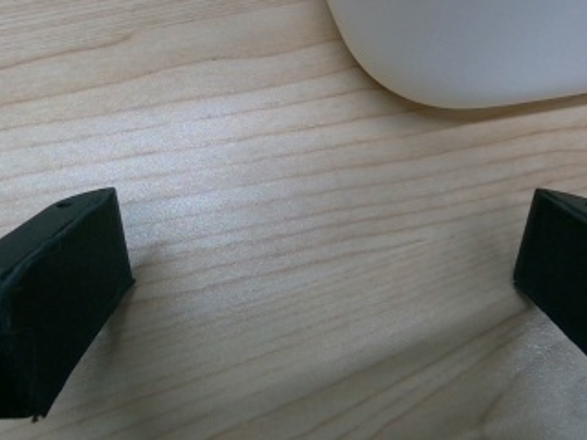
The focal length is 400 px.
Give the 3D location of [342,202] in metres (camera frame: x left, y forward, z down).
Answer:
(-0.013, 0.108, -0.005)

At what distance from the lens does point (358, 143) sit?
11.5 cm

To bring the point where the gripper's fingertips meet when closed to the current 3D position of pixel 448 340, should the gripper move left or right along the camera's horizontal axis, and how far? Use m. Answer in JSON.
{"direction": "right", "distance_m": 0.031}

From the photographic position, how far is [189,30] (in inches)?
5.10

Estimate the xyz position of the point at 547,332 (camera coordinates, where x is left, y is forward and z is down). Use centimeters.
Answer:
(-6.2, 9.6, 2.8)

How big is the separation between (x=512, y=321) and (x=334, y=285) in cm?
4.5

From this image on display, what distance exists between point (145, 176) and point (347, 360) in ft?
0.235

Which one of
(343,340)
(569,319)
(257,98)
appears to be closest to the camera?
(569,319)

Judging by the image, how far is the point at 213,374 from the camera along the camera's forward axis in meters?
0.092

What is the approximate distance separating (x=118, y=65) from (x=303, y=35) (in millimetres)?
59

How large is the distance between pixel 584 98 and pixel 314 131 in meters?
0.085

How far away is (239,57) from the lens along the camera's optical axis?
126 millimetres

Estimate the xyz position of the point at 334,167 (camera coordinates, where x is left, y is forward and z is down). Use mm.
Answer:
(-12, 112, -15)

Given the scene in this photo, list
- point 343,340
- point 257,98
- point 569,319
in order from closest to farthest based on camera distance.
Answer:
point 569,319, point 343,340, point 257,98

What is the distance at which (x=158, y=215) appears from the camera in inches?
4.18

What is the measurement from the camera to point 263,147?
0.114m

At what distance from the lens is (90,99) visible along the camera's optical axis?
0.119 metres

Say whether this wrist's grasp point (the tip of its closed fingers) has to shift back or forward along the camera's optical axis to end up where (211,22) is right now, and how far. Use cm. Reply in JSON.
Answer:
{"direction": "forward", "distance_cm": 2.3}

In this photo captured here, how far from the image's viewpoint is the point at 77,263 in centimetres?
6.8

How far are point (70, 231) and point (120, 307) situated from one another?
0.119ft

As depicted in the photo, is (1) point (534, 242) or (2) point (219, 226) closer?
(1) point (534, 242)

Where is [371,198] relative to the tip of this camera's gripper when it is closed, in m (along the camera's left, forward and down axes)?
(-0.015, 0.001, -0.001)

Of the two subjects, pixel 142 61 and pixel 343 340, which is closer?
pixel 343 340

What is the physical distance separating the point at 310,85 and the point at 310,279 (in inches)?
2.38

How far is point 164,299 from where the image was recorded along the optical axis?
0.098 m

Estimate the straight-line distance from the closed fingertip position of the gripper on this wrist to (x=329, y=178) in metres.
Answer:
0.008

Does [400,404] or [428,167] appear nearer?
[400,404]
